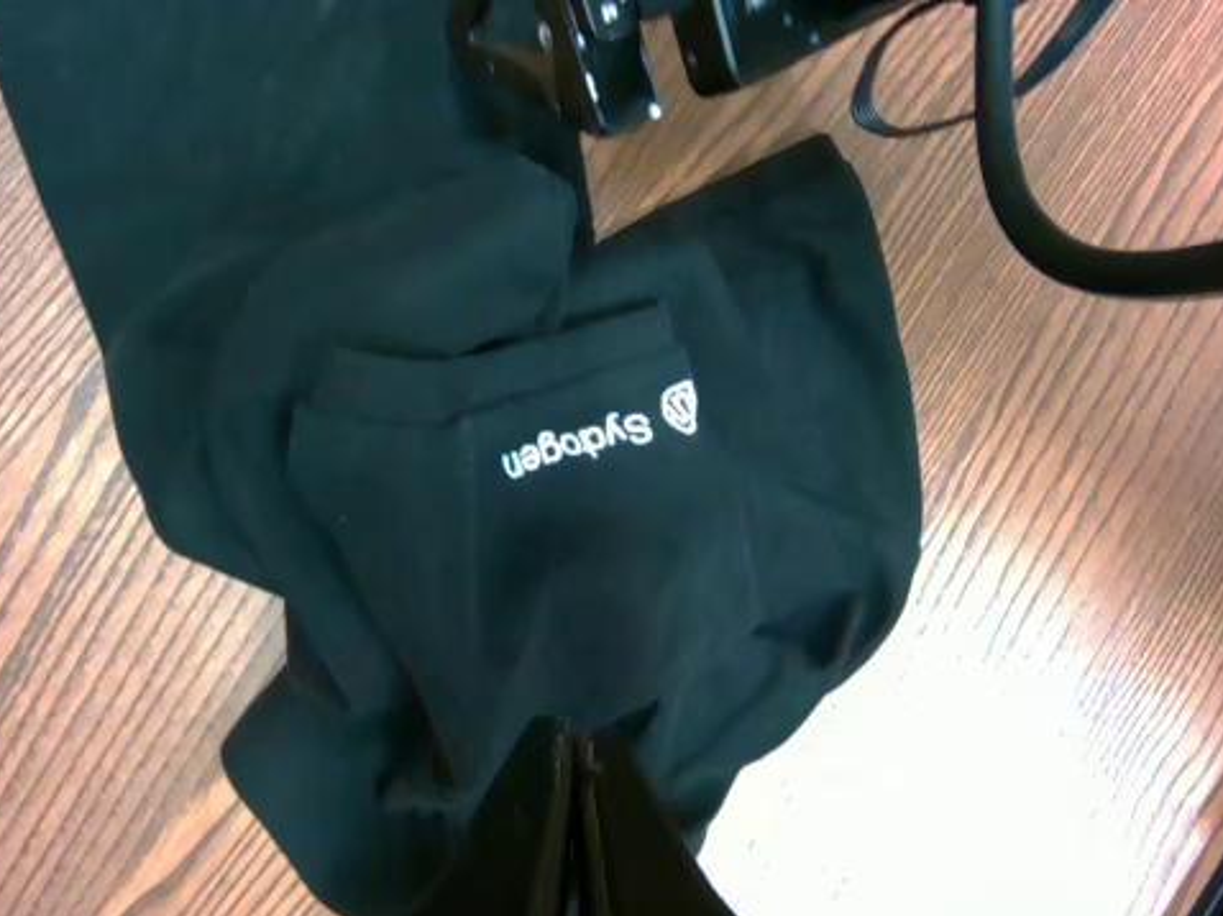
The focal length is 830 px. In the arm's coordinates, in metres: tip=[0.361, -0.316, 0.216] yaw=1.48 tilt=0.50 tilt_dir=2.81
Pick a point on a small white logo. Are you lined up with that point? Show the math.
Small white logo: pixel (681, 408)
Spot straight below the gripper: (500, 578)
Offset right in the image ≈ 0.065 m
Offset up in the image ≈ 0.061 m
Image right, in the arm's axes = (cos(yaw), sin(yaw)) = (cos(1.48), sin(1.48)) = (0.091, 0.996)
Image up, in the arm's axes = (-sin(yaw), cos(yaw)) = (-0.996, 0.091)
Move = offset right × image right + offset up × image up = 0.065 × (0.091, 0.996) + 0.061 × (-0.996, 0.091) = (-0.055, 0.070) m
New position = tip + move = (0.361, -0.316) + (-0.055, 0.070) = (0.306, -0.246) m
Length of the move = √((-0.055)² + 0.070²) = 0.089 m
Lined up (within 0.02 m)? 0.089 ≥ 0.02, so no
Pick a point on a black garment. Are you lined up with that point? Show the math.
Black garment: pixel (367, 310)
Spot straight below the gripper: (500, 578)
Offset right in the image ≈ -0.046 m
Offset up in the image ≈ 0.090 m
Image right, in the arm's axes = (cos(yaw), sin(yaw)) = (cos(1.48), sin(1.48)) = (0.091, 0.996)
Image up, in the arm's axes = (-sin(yaw), cos(yaw)) = (-0.996, 0.091)
Move = offset right × image right + offset up × image up = -0.046 × (0.091, 0.996) + 0.090 × (-0.996, 0.091) = (-0.094, -0.038) m
New position = tip + move = (0.361, -0.316) + (-0.094, -0.038) = (0.267, -0.354) m
Length of the move = √((-0.094)² + (-0.038)²) = 0.101 m
Lined up (within 0.02 m)? 0.101 ≥ 0.02, so no
